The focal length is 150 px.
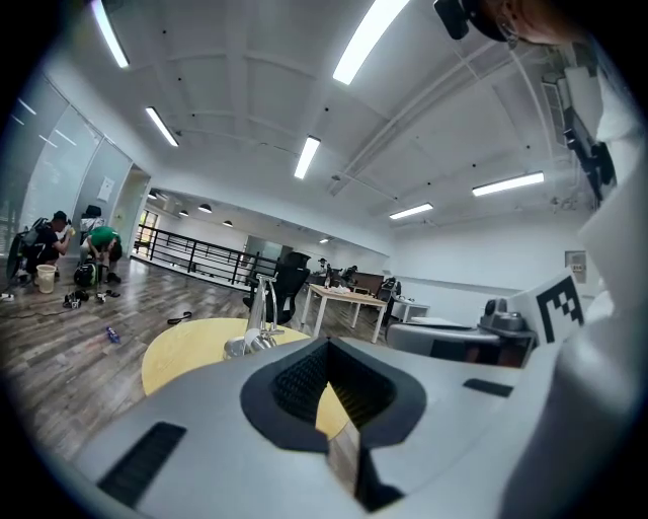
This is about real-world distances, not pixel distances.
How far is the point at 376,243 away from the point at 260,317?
507.0cm

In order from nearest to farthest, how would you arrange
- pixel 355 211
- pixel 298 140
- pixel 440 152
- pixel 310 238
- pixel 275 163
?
1. pixel 440 152
2. pixel 298 140
3. pixel 275 163
4. pixel 355 211
5. pixel 310 238

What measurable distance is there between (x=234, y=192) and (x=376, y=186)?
3.776m

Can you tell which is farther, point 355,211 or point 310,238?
point 310,238

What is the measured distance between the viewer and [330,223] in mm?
4494

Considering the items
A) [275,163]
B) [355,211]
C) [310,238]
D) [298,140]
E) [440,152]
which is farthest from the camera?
[310,238]

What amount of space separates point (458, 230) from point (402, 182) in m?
2.008

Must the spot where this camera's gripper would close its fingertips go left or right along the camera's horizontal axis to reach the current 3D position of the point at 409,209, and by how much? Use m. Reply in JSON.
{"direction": "right", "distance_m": 1.877}

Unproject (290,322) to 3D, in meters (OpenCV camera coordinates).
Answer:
(-0.665, 1.130, 2.615)

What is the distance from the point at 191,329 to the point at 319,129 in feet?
11.570

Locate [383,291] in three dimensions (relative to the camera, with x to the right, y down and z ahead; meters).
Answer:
(1.420, 0.777, 3.673)

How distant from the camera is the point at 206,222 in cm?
477.0

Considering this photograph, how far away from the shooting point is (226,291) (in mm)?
3209

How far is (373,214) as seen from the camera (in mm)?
4920

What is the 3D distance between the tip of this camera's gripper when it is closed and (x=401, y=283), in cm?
534.0

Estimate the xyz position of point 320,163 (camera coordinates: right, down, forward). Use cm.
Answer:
(-15.8, -242.7, 344.5)

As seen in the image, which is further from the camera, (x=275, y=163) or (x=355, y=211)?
(x=355, y=211)

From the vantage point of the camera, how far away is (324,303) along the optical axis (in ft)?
6.855

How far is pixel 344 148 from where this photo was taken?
9.244ft

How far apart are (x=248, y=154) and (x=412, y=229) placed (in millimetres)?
5616

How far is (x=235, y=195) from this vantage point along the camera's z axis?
11.744ft

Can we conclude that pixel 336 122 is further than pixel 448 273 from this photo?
No

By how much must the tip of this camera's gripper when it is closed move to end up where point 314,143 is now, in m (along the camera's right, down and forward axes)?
(-0.194, -1.816, 1.852)

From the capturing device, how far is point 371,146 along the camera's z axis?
2.393 m

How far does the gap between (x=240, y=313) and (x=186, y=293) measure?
1.182 meters

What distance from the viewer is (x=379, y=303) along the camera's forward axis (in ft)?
7.908

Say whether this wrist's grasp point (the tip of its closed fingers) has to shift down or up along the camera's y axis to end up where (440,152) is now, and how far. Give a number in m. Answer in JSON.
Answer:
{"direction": "up", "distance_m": 1.986}
